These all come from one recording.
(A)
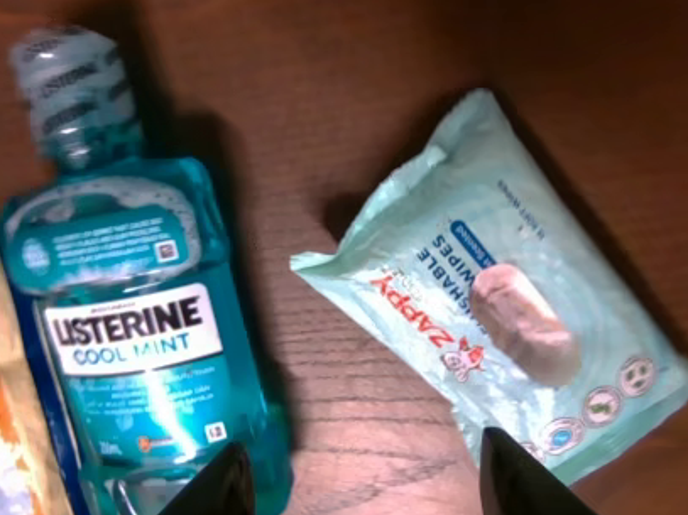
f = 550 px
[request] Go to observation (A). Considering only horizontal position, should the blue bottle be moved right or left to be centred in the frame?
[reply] right
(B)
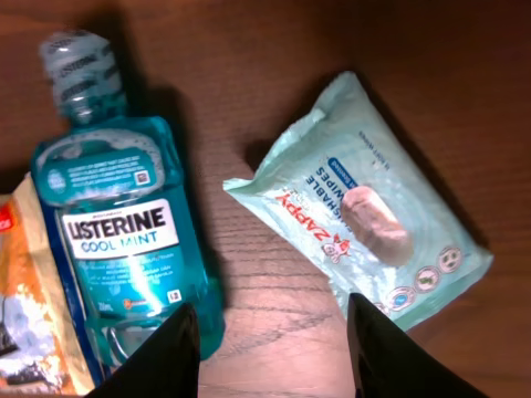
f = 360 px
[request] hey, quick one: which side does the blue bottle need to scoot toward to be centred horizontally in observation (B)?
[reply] right
